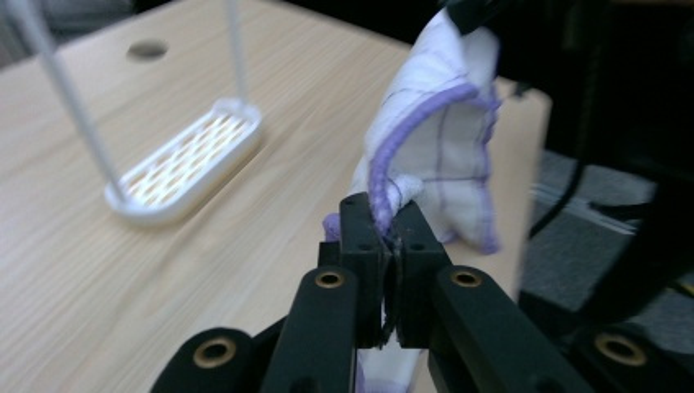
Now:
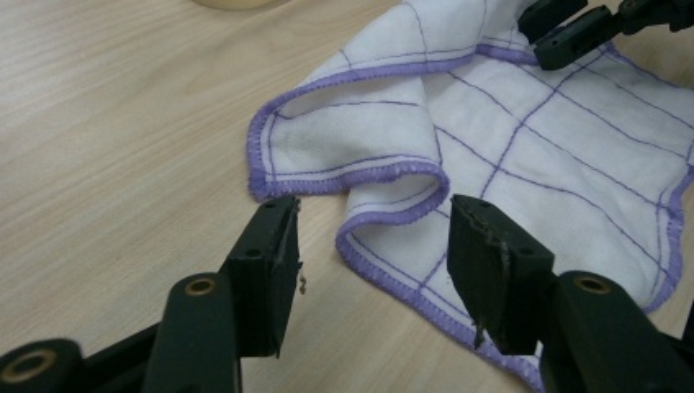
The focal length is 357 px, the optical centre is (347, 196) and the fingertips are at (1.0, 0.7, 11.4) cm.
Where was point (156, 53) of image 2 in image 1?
[114, 289]
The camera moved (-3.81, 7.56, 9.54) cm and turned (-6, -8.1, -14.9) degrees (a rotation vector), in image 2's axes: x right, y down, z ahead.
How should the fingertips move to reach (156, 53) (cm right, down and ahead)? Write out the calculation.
In image 1: (114, 289)
Lens distortion: small
Corrected for the turn = (114, 289) rotated by (6, 8.1, 14.9) degrees = (173, 194)
Disparity in y = 194 - 53 = 141 px
Pixels from centre = 194 - 196 = -2 px
Depth = (focal length × move down - pixels from centre × move ahead) / disparity = (357 × 7.56 - (-2) × 9.54) / 141 = (2698.92 - (-19.08)) / 141 = 2718 / 141 = 19.3 cm
Right of the camera ≈ -10.4 cm
Down from the camera ≈ -7.9 cm
From the fingertips = (right, down, depth) - fingertips = (-10.4, -7.9, 19.3) - (1.0, 0.7, 11.4) = (-11.4, -8.6, 7.9) cm
Is that point where the fingertips would close? no
